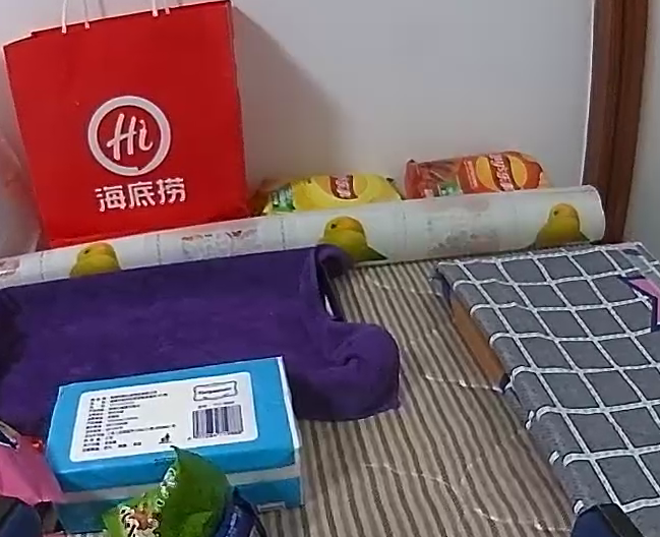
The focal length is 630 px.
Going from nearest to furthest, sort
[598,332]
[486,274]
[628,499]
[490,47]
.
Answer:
[628,499] < [598,332] < [486,274] < [490,47]

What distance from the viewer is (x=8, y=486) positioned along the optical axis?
29.5 centimetres

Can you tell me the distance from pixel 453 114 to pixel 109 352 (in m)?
0.500

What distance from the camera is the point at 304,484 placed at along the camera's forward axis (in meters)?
0.392

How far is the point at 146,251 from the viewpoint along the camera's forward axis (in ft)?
1.967

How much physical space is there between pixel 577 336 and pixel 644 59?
0.435 meters

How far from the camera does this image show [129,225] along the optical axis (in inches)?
25.38

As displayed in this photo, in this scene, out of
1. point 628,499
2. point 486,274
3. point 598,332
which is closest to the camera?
point 628,499

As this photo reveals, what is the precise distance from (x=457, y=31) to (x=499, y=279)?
13.47 inches

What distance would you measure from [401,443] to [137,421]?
0.591ft

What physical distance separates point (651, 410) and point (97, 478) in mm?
378

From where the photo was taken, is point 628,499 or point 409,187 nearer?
point 628,499

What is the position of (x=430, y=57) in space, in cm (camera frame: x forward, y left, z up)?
(72.6, -12.2, 25.7)

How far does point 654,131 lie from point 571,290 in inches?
12.69

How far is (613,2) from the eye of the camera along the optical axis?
68.1cm

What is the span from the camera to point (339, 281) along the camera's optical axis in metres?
0.634

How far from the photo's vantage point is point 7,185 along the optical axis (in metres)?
0.620

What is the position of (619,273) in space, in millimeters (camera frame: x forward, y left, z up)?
(560, -279, 0)

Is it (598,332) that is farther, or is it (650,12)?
(650,12)

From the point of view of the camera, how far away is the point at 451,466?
40.1 cm

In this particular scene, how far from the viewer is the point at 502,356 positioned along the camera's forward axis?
0.443 meters

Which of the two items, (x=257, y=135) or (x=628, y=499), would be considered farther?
(x=257, y=135)

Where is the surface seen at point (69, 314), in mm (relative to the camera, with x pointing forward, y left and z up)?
(577, 255, -42)
